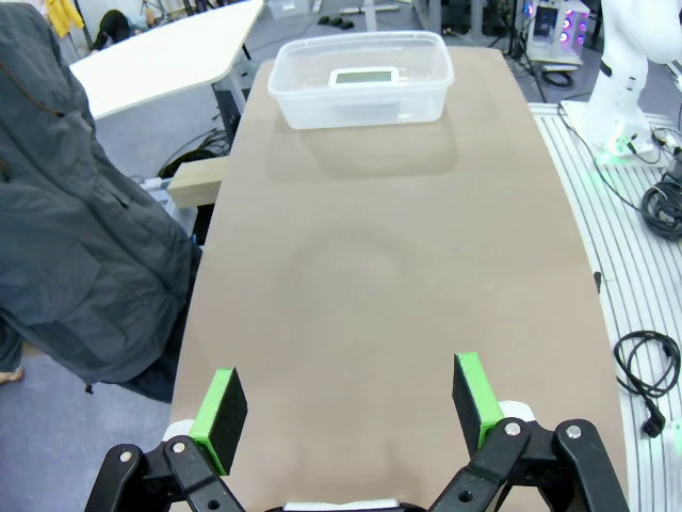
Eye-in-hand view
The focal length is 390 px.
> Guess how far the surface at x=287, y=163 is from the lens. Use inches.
26.5 in
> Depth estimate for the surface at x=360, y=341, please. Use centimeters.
48.9 cm
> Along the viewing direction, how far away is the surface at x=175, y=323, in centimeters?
69.1 cm
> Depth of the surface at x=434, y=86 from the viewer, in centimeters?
58.9 cm
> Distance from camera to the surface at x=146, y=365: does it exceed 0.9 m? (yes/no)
no
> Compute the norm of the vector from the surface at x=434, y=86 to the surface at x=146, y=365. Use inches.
27.4 in
